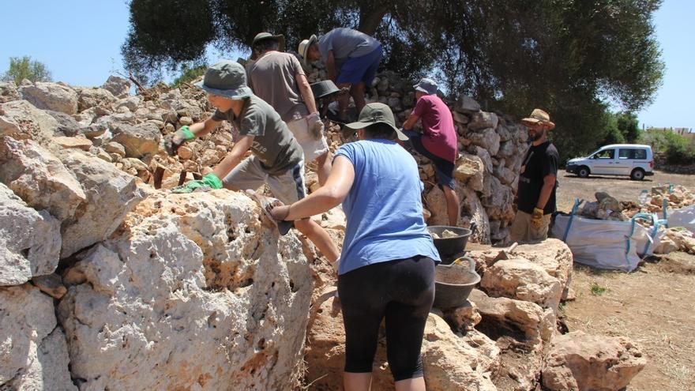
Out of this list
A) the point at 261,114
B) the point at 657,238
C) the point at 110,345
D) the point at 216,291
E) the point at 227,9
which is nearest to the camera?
the point at 110,345

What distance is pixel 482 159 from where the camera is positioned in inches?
347

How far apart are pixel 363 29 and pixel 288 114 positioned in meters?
5.73

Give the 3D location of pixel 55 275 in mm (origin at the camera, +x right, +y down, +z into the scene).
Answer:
(-1057, 289, 1920)

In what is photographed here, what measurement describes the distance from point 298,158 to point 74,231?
6.12 ft

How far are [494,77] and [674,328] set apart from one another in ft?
20.9

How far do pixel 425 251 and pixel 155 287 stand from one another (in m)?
1.30

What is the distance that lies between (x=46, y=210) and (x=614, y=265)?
26.8 feet

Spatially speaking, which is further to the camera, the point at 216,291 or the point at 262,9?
the point at 262,9

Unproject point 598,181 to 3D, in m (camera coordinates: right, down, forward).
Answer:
(10.54, -0.60, 22.27)

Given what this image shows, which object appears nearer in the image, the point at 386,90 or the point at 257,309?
the point at 257,309

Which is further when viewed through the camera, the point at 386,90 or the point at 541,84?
the point at 541,84

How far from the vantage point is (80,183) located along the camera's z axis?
1.93 metres

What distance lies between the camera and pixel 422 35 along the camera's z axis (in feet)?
35.9

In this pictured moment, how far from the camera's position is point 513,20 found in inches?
405

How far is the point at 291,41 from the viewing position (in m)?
10.8

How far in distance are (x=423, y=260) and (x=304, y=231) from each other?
0.79 metres

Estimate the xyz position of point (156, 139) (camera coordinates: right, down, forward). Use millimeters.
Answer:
(-1943, -571, 5398)

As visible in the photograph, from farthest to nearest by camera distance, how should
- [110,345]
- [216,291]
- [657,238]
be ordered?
[657,238], [216,291], [110,345]

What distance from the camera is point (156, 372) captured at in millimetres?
2088

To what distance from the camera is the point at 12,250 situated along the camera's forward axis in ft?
5.49

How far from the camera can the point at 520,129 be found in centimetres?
1019

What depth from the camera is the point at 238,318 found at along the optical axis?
2475mm
